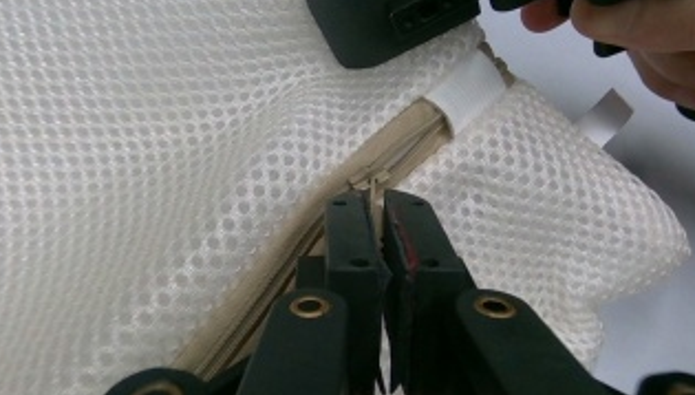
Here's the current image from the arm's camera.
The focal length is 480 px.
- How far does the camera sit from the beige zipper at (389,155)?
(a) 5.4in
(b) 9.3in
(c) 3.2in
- (a)
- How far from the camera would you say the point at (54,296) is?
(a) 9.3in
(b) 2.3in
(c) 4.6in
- (c)
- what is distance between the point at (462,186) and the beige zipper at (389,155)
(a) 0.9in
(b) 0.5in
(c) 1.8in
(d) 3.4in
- (a)
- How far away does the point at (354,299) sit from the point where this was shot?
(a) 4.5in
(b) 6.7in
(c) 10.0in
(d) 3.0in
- (d)
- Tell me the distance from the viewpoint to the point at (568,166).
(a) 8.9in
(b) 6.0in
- (b)
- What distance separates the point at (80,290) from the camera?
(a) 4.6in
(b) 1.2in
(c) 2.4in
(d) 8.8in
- (a)
